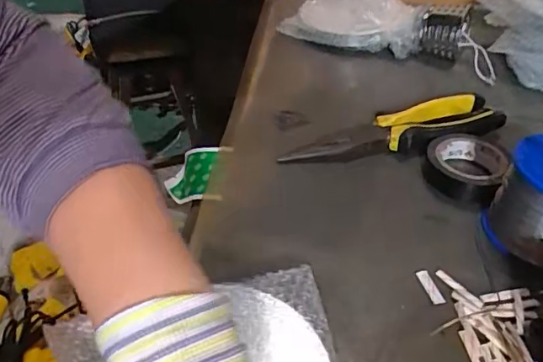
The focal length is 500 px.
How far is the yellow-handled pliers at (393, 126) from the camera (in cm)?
42.2
